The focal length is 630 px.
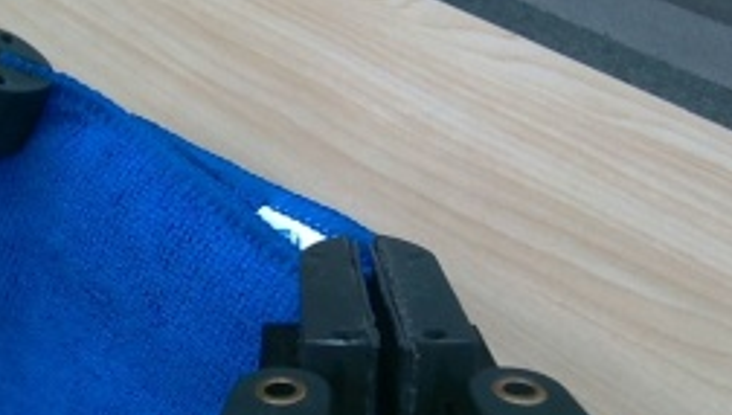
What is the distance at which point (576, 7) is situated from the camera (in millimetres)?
1411

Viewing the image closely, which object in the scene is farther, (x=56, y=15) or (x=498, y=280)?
(x=56, y=15)

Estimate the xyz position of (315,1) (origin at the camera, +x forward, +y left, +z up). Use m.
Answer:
(0.353, 0.029, 0.113)

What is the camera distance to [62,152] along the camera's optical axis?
0.14 meters

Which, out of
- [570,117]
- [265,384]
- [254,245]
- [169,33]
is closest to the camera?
[265,384]

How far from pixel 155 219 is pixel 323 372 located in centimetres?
7.4

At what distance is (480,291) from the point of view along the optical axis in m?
0.24

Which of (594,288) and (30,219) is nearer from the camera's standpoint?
(30,219)

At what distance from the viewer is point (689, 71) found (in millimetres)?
1290

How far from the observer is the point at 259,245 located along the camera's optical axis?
0.11 meters

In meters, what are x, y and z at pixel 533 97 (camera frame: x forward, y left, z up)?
(0.311, -0.078, 0.052)

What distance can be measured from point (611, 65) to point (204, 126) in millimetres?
1164

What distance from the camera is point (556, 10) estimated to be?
1398 millimetres

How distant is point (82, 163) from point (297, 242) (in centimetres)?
6.5

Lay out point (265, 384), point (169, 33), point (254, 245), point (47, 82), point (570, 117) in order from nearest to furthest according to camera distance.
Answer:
1. point (265, 384)
2. point (254, 245)
3. point (47, 82)
4. point (570, 117)
5. point (169, 33)

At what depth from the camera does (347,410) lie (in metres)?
0.07

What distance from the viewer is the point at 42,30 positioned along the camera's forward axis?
1.064ft

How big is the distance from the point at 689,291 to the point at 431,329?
0.20 m

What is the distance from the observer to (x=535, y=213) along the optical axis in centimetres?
26.5

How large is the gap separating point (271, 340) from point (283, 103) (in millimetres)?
226

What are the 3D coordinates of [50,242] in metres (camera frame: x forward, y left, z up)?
(0.143, 0.075, -0.008)

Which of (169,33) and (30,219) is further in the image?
(169,33)

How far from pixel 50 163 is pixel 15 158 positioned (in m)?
0.01
